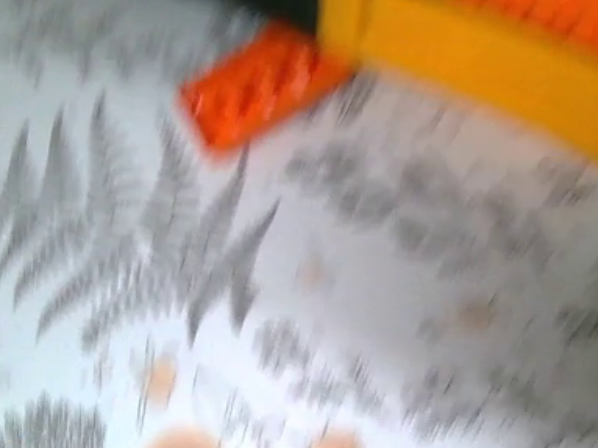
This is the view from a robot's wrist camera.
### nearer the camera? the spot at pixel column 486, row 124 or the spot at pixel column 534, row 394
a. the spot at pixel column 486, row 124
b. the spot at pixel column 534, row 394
b

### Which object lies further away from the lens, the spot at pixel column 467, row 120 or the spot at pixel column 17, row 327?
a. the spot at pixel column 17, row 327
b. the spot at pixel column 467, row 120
a

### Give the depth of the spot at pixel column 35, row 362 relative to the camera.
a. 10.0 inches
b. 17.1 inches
a

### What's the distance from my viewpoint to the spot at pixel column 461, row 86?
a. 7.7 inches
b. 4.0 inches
a

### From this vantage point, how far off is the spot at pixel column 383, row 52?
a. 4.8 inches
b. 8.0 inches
b

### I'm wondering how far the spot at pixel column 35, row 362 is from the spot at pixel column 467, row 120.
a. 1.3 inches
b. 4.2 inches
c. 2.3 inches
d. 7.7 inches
d

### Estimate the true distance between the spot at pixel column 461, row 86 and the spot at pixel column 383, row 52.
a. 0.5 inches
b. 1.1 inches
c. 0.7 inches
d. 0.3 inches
b

